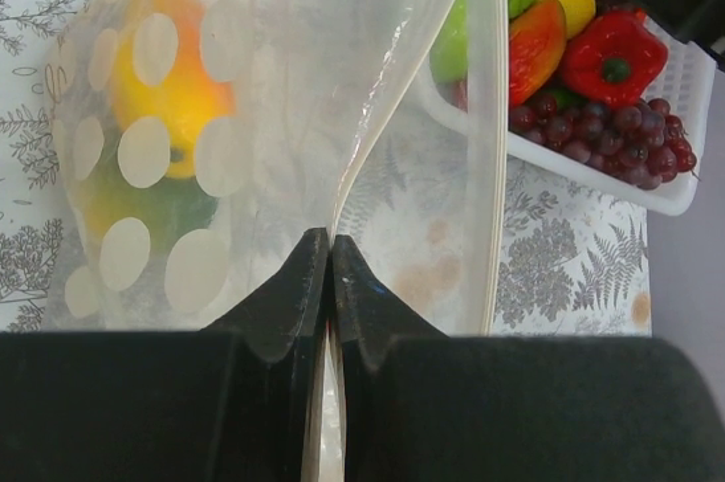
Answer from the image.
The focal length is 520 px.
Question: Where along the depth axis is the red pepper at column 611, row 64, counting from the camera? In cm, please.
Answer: Its depth is about 41.2 centimetres.

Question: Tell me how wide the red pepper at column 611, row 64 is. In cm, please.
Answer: I'd say 6.9 centimetres.

